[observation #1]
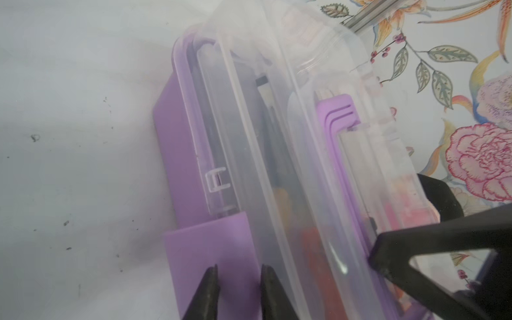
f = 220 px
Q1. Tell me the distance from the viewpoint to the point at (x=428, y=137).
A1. Roughly 562 mm.

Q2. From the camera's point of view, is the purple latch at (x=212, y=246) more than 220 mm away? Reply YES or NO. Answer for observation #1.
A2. NO.

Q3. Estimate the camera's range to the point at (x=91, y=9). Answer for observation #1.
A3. Roughly 169 mm.

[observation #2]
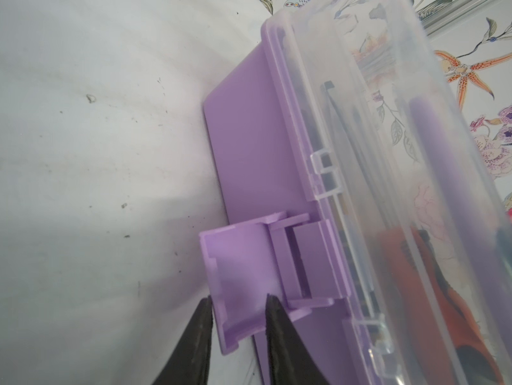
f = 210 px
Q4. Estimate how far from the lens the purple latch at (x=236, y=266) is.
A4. Roughly 101 mm.

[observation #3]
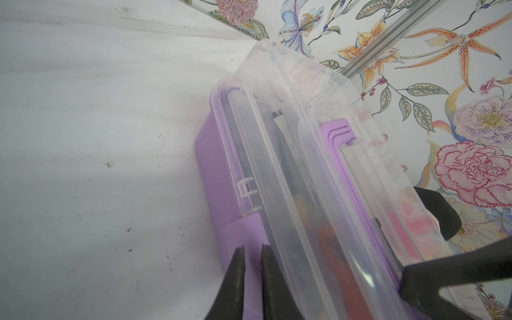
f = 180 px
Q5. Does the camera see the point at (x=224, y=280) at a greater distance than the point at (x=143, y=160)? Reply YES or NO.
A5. NO.

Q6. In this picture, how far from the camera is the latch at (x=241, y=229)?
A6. Roughly 115 mm.

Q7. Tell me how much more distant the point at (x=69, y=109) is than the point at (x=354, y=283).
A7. Roughly 57 mm.

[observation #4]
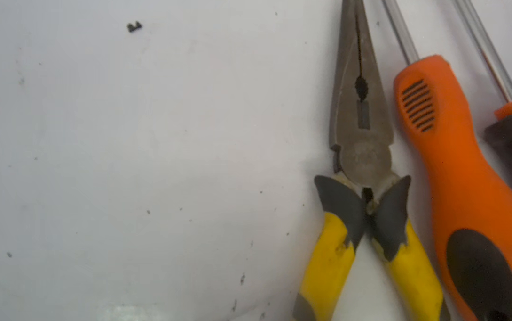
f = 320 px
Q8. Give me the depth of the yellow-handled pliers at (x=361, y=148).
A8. Roughly 106 mm.

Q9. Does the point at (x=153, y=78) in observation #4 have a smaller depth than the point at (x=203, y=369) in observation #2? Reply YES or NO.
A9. NO.

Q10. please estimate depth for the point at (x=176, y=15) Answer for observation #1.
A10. Roughly 231 mm.

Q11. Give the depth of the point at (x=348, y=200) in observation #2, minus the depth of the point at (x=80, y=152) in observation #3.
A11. -33 mm.

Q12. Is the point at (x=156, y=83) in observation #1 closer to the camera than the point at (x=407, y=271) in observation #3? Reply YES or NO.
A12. NO.

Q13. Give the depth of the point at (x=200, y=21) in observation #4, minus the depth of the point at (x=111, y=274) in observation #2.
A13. 38 mm.

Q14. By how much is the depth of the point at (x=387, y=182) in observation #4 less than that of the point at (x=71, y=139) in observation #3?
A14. 35 mm.

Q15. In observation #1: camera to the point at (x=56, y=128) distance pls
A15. Roughly 133 mm.

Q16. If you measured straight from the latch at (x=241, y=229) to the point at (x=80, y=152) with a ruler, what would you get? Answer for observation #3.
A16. Roughly 137 mm.

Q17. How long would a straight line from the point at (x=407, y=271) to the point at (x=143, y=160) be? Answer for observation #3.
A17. Roughly 195 mm.

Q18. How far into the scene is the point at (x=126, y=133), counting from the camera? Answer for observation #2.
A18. Roughly 108 mm.

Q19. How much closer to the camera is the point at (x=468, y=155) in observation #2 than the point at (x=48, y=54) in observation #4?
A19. 29 mm.

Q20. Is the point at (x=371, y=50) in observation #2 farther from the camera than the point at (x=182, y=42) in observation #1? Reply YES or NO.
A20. NO.

